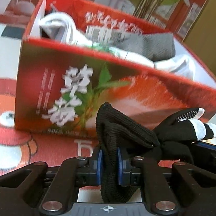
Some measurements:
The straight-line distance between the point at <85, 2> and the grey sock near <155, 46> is 16.5cm.
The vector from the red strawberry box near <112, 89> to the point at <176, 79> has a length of 7.9cm.
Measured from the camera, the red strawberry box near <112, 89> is 21.0cm away.
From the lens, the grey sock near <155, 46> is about 36.4cm away.
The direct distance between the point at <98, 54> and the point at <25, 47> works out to 6.9cm.
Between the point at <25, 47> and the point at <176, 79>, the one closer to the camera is the point at <25, 47>.
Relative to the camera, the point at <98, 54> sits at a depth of 17.7cm.
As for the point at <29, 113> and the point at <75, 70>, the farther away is the point at <29, 113>.
